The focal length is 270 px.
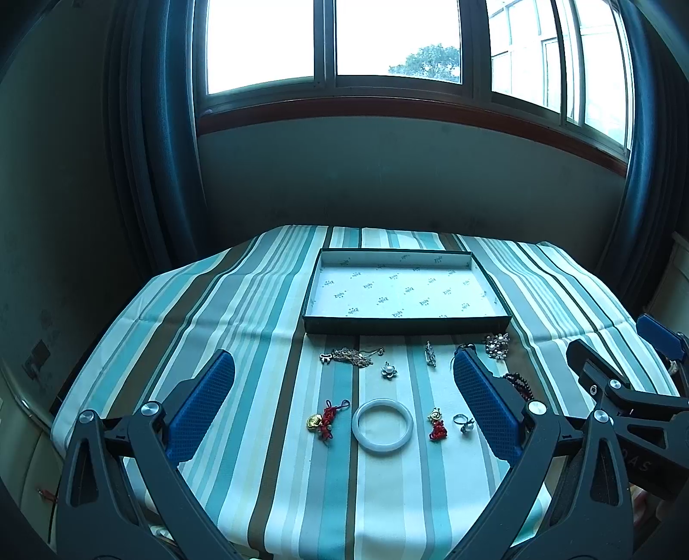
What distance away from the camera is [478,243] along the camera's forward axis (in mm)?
690

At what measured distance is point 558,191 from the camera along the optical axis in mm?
808

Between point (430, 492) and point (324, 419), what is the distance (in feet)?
0.480

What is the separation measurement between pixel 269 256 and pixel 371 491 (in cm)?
54.7

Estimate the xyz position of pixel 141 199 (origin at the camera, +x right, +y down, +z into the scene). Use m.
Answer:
(-0.658, -0.258, 0.639)

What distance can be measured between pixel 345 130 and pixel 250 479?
0.929 m

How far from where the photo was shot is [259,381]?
0.321 meters

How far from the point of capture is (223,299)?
18.31 inches

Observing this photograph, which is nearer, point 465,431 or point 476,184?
point 465,431

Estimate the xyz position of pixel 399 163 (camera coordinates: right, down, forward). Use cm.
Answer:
(19.1, -40.2, 84.6)

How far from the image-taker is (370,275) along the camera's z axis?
52.4 cm

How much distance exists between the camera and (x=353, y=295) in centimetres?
47.1

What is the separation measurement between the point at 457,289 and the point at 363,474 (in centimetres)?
37.5

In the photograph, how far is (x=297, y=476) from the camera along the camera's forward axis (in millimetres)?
217

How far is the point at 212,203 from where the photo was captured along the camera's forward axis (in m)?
0.964

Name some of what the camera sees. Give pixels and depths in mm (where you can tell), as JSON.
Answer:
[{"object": "pearl ring", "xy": [463, 422]}, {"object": "red-corded gold charm", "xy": [324, 422], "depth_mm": 267}, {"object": "empty dark tray", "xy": [405, 324], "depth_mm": 374}, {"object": "gold chain", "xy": [349, 356]}, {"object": "white bangle", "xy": [382, 425]}, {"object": "small red charm", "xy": [436, 427], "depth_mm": 255}]

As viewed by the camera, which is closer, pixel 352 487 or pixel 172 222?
pixel 352 487

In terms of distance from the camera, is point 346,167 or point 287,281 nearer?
point 287,281
